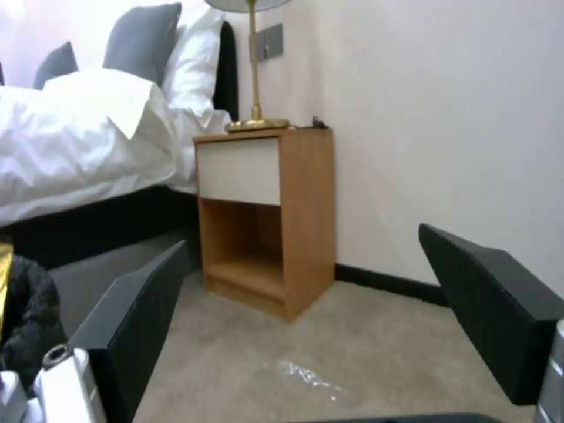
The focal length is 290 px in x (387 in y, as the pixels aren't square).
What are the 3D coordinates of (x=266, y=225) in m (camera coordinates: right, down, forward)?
(-0.066, 0.055, 1.257)

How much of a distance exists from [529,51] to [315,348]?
76.3cm

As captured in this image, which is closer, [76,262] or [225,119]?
[76,262]

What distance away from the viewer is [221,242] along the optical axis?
1130 mm

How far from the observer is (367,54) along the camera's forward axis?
942mm

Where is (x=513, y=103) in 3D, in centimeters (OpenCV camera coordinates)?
(58.8, -19.9, 72.9)

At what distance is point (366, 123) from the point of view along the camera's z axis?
0.97m

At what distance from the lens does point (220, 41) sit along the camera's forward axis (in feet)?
4.10

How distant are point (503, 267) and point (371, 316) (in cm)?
83.7

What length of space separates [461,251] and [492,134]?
845 millimetres

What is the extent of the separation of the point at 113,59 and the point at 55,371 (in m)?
1.27

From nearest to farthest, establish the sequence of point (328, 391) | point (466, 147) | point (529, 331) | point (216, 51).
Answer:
point (529, 331) → point (328, 391) → point (466, 147) → point (216, 51)

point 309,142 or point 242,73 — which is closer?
point 309,142

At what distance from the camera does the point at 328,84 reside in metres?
1.04

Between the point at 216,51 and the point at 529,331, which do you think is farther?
the point at 216,51

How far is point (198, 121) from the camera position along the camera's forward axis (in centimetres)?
112.8

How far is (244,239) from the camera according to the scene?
1.23m

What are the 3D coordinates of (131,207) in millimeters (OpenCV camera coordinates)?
(-490, -3, 947)

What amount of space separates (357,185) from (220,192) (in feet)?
1.55

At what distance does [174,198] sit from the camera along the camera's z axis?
3.532 ft

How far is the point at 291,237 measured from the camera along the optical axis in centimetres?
86.1

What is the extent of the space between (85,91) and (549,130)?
123.0 cm

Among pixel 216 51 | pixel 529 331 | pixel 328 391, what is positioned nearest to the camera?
pixel 529 331
